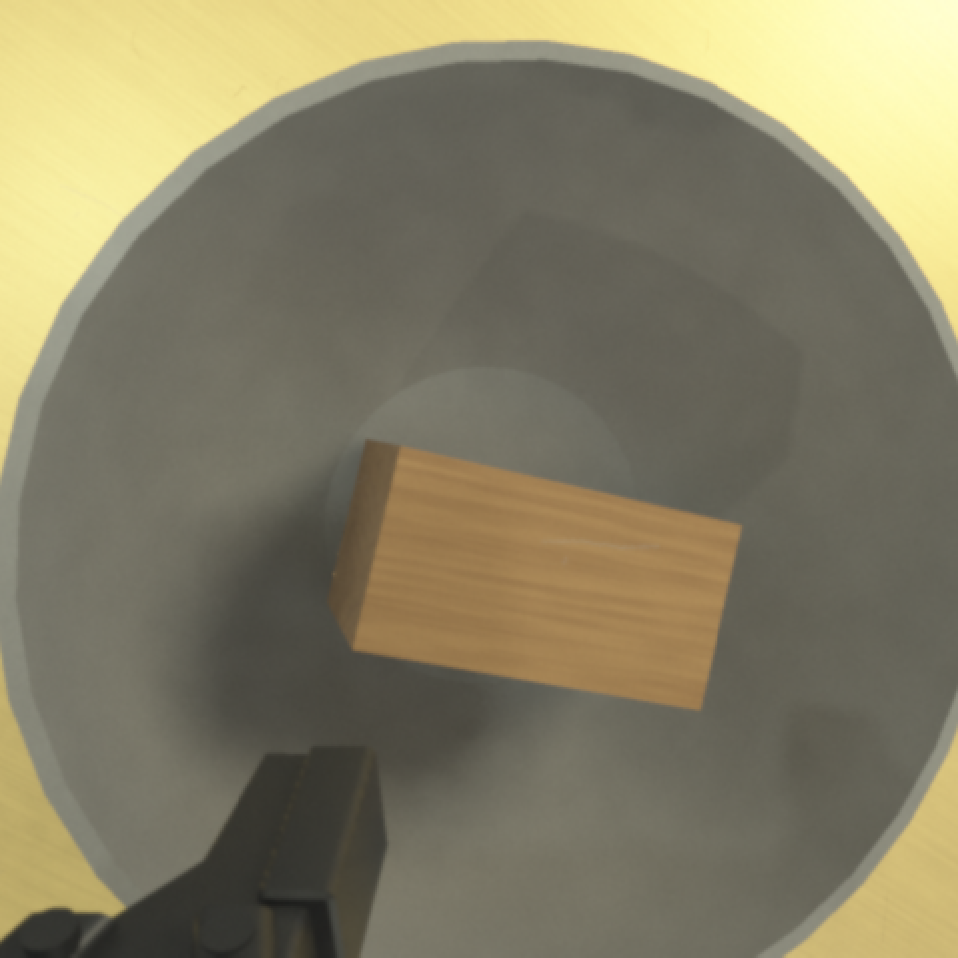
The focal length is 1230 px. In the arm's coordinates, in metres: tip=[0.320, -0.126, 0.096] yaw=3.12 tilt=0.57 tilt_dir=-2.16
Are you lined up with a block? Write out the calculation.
Block: pixel (529, 577)
Going straight down, the gripper lands at: (551, 659)
Error right in the image: about -0.004 m
Error up in the image: about 0.014 m
Image right, in the arm's axes = (cos(yaw), sin(yaw)) = (cos(3.12), sin(3.12)) = (-1.000, 0.022)
Image up, in the arm's axes = (-sin(yaw), cos(yaw)) = (-0.022, -1.000)
Move = error right * image right + error up * image up = -0.004 * (-1.000, 0.022) + 0.014 * (-0.022, -1.000) = (0.004, -0.014) m
Target = tip + move = (0.320, -0.126) + (0.004, -0.014) = (0.324, -0.140) m
Length of the move = sqrt(0.004^2 + (-0.014)^2) = 0.015 m
Lined up (within 0.02 m)? 0.015 < 0.02, so yes
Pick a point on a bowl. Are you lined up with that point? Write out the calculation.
Bowl: pixel (543, 344)
Going straight down, the gripper lands at: (551, 659)
Error right in the image: about 0.011 m
Error up in the image: about 0.055 m
Image right, in the arm's axes = (cos(yaw), sin(yaw)) = (cos(3.12), sin(3.12)) = (-1.000, 0.022)
Image up, in the arm's axes = (-sin(yaw), cos(yaw)) = (-0.022, -1.000)
Move = error right * image right + error up * image up = 0.011 * (-1.000, 0.022) + 0.055 * (-0.022, -1.000) = (-0.012, -0.055) m
Target = tip + move = (0.320, -0.126) + (-0.012, -0.055) = (0.308, -0.181) m
Length of the move = sqrt((-0.012)^2 + (-0.055)^2) = 0.056 m
Lined up (within 0.02 m)? 0.056 >= 0.02, so no
